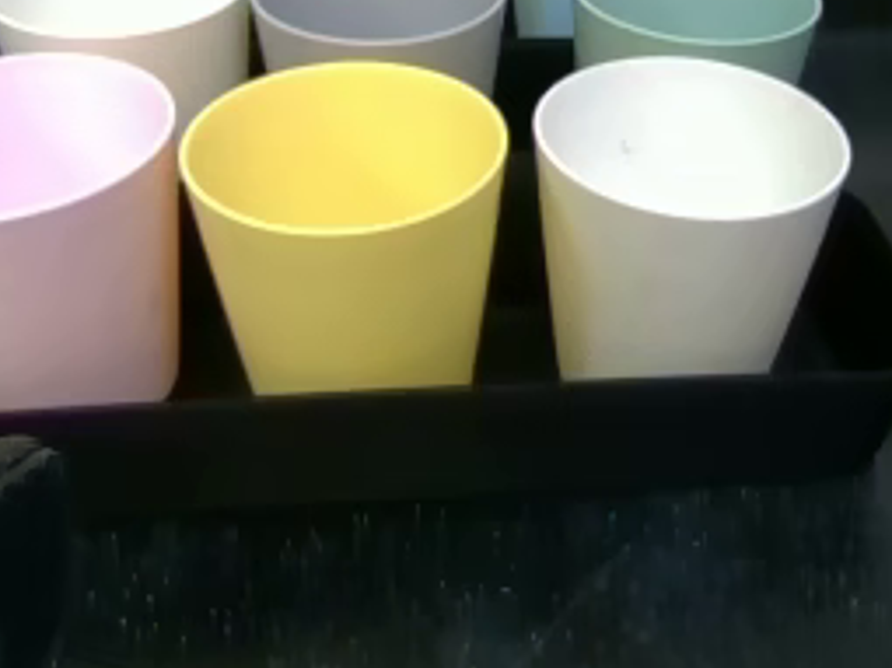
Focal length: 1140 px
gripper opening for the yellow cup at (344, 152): 6.3 centimeters
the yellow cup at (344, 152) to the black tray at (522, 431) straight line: 8.7 centimeters
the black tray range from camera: 26.7 centimeters
